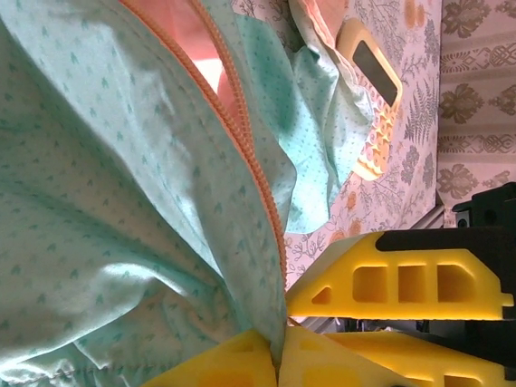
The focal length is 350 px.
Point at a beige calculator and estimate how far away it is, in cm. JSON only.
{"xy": [357, 44], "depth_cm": 32.3}
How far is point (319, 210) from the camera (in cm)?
30.1
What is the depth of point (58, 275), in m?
0.117
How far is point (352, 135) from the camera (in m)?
0.308
